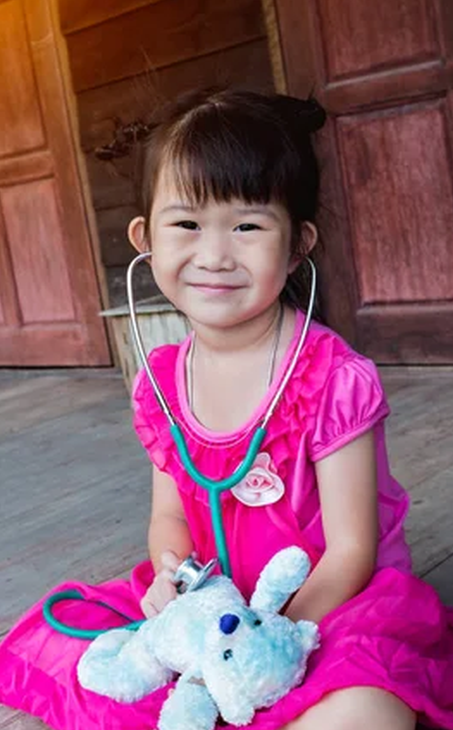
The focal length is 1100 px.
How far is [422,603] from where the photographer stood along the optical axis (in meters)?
1.21

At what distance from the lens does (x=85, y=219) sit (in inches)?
154

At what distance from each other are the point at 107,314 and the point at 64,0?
1100 mm

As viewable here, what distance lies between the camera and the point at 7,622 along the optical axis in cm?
173

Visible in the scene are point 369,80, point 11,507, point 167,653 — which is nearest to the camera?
point 167,653

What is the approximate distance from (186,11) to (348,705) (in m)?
2.66

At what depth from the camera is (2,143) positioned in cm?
413

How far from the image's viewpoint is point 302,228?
4.26 ft

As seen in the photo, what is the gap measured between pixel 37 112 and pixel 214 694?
319cm

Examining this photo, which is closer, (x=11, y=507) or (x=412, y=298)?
(x=11, y=507)

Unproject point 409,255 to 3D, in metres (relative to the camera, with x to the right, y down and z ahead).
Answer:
(0.50, -0.30, 3.00)

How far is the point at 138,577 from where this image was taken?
1504 mm

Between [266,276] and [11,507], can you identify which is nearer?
[266,276]

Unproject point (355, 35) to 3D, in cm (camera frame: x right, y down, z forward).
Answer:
(34, -87, 295)

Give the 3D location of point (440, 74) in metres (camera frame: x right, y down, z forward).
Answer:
(0.54, -0.73, 2.80)

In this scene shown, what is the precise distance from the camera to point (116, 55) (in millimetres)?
3590

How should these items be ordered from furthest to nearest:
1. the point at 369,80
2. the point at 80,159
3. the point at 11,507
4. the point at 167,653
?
the point at 80,159 → the point at 369,80 → the point at 11,507 → the point at 167,653

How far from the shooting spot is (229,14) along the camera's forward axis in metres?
3.21

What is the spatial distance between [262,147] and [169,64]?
232 centimetres

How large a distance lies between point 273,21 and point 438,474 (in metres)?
1.58

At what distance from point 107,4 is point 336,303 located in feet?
4.09

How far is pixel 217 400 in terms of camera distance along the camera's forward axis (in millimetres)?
1354

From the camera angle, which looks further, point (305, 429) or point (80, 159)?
point (80, 159)
